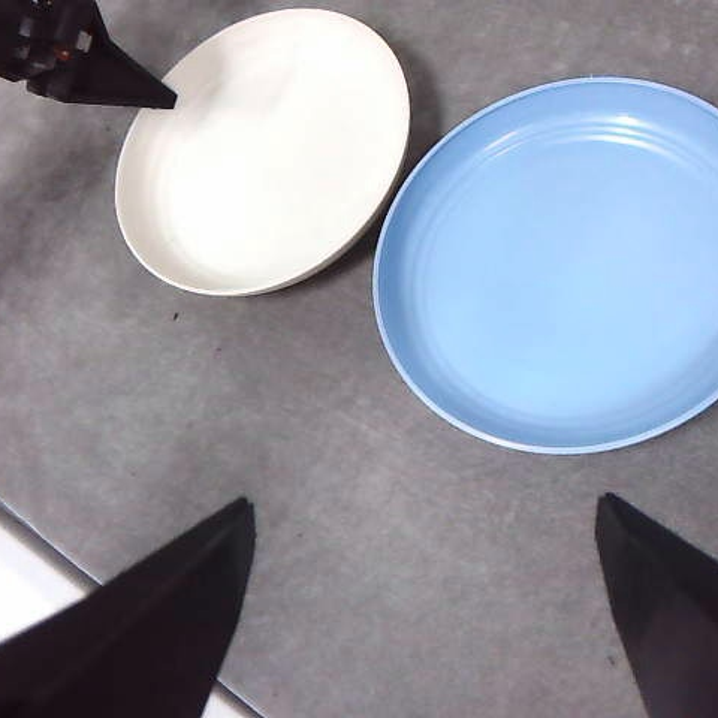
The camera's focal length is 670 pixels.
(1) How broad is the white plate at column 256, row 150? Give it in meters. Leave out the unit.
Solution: 0.198
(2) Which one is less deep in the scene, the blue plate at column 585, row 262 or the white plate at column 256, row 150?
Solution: blue plate
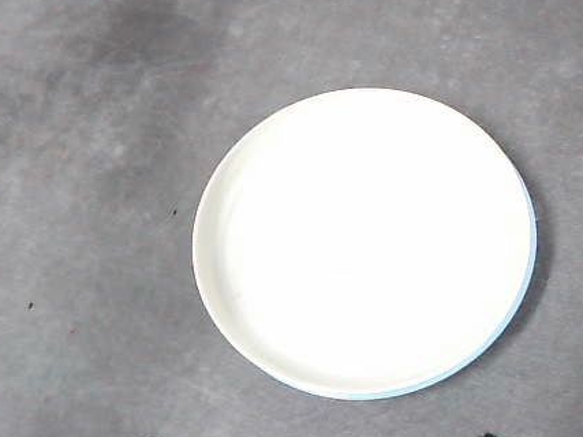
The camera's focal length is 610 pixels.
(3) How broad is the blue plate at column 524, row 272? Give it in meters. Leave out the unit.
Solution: 0.204
